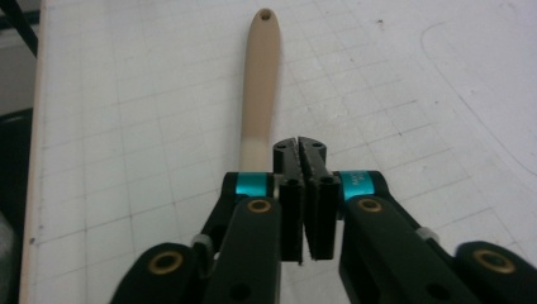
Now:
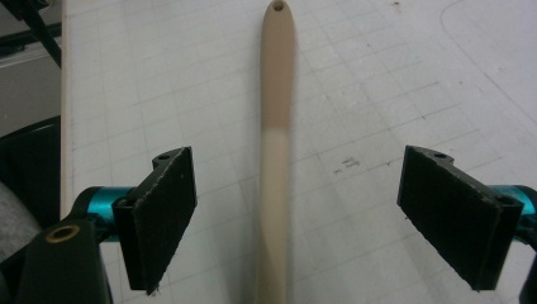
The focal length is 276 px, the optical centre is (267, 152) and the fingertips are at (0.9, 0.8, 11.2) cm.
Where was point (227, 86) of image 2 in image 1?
[210, 92]
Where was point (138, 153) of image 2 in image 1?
[114, 156]
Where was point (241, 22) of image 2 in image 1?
[228, 28]
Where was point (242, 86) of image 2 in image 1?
[225, 93]
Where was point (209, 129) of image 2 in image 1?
[189, 135]
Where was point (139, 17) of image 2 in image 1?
[124, 14]
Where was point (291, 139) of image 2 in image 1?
[271, 150]
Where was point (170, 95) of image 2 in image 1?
[151, 97]
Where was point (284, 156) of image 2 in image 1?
[262, 166]
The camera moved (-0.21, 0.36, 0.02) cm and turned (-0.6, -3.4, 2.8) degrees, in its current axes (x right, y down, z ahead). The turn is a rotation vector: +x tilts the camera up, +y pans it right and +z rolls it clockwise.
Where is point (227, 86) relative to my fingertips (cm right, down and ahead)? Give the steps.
In image 1: (210, 92)
Lens distortion: small
With the camera's turn undone = (210, 92) rotated by (0.6, 3.4, -2.8) degrees = (224, 92)
Shift in y = 92 - 86 = 6 px, too small to triangulate
Estimated depth ≈ 18.2 cm
Right of the camera = (x - centre x) * depth / focal length = (227 - 267) * 18.2 / 276 = -2.6 cm
Down from the camera = (y - centre y) * depth / focal length = (86 - 152) * 18.2 / 276 = -4.4 cm
From the fingertips = (right, down, depth) - fingertips = (-2.6, -4.4, 18.2) - (0.9, 0.8, 11.2) = (-3.5, -5.2, 7.0) cm
Between the fingers? no
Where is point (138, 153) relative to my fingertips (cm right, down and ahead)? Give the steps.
In image 1: (114, 156)
Lens distortion: small
With the camera's turn undone = (114, 156) rotated by (0.6, 3.4, -2.8) degrees = (135, 160)
Shift in y = 160 - 153 = 7 px, too small to triangulate
Estimated depth ≈ 16.4 cm
Right of the camera = (x - centre x) * depth / focal length = (138 - 267) * 16.4 / 276 = -7.7 cm
Down from the camera = (y - centre y) * depth / focal length = (153 - 152) * 16.4 / 276 = 0.1 cm
From the fingertips = (right, down, depth) - fingertips = (-7.7, 0.1, 16.4) - (0.9, 0.8, 11.2) = (-8.6, -0.7, 5.2) cm
Between the fingers? no
